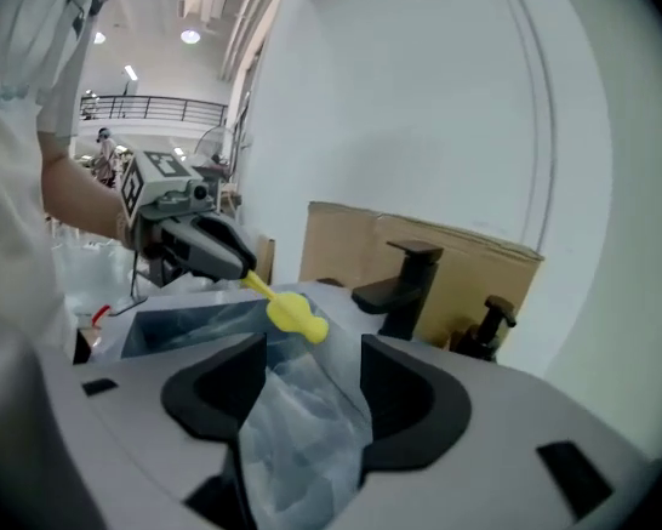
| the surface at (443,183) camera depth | 307 millimetres |
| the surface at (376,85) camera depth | 372 millimetres |
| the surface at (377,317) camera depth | 372 millimetres |
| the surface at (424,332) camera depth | 317 millimetres |
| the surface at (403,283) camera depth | 257 millimetres |
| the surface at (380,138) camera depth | 400 millimetres |
